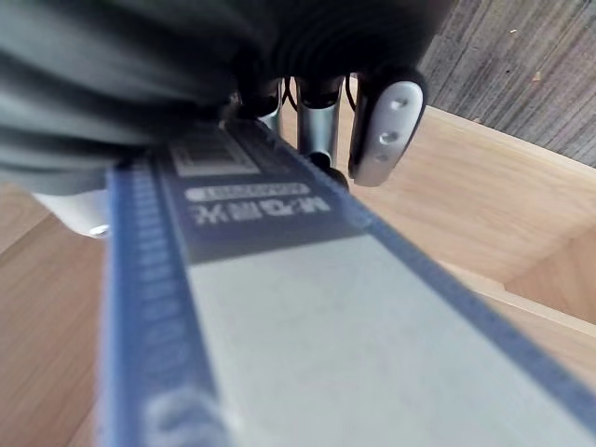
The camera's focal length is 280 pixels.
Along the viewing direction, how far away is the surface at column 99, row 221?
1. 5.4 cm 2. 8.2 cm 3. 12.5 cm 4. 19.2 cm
2
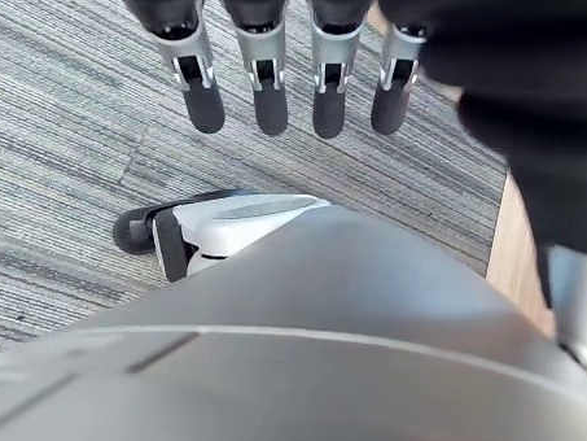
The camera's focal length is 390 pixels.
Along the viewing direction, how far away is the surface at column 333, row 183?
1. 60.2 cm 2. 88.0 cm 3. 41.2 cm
1
